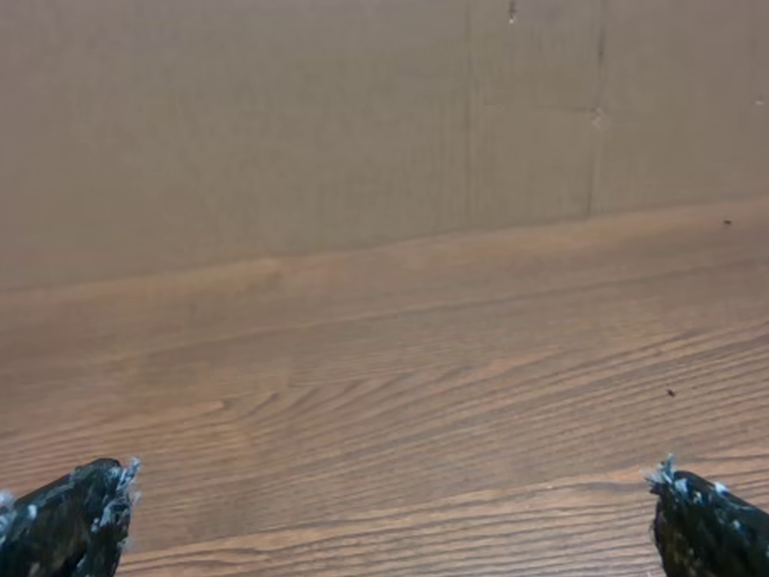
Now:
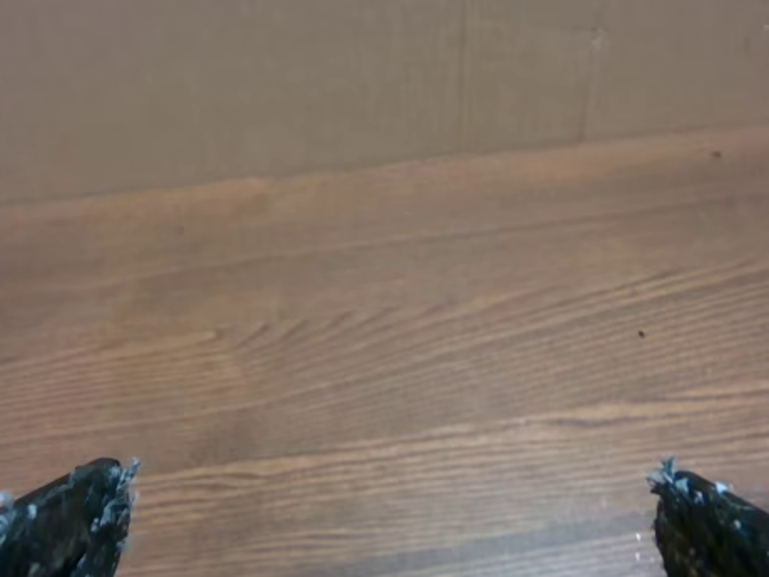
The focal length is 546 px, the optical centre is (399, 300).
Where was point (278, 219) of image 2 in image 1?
[290, 295]
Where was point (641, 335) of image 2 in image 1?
[670, 394]
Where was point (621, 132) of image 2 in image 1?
[628, 207]
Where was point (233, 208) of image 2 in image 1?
[246, 285]
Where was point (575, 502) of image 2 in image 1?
[617, 575]
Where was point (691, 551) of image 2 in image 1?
on the gripper
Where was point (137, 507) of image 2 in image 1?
out of view
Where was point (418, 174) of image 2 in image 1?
[430, 250]
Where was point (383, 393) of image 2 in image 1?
[398, 460]
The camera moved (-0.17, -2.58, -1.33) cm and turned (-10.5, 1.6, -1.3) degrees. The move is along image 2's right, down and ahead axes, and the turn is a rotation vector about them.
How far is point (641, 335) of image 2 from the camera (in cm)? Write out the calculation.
In image 1: (670, 394)
Lens distortion: small
Without the rotation = (670, 394) rotated by (10.5, -1.6, 1.3) degrees = (646, 298)
Parallax in y = 298 - 335 = -37 px
Pixels from centre = 298 - 300 = -2 px
Depth = (focal length × move down - pixels from centre × move ahead) / parallax = (546 × (-2.58) - (-2) × (-1.33)) / (-37) = (-1408.68 - 2.66) / (-37) = -1411.34 / (-37) = 38.1 cm
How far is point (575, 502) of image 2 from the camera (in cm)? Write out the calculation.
In image 1: (617, 575)
Lens distortion: small
Without the rotation = (617, 575) rotated by (10.5, -1.6, 1.3) degrees = (580, 461)
Parallax in y = 461 - 502 = -41 px
Pixels from centre = 461 - 300 = 161 px
Depth = (focal length × move down - pixels from centre × move ahead) / parallax = (546 × (-2.58) - 161 × (-1.33)) / (-41) = (-1408.68 - (-214.13)) / (-41) = -1194.55 / (-41) = 29.1 cm
